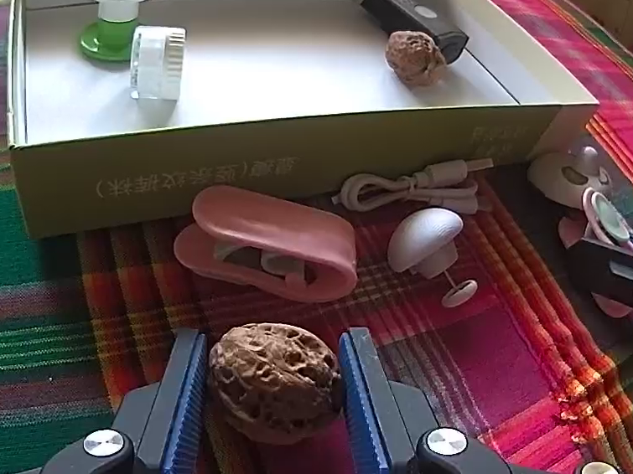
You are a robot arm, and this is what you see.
Operator: Measured lengthwise in real life, which is shorter, the pink case at (272, 249) or the white cap at (158, 61)?
Robot: The white cap
Operator: Tell me whether the brown walnut at (272, 383) has to head closer to the camera or farther from the camera to reach the white cap at (158, 61).
Robot: Farther
Operator: Is the green open box at (272, 163) to the left or right of the green-and-white spool at (116, 12) in the image?
Robot: Right
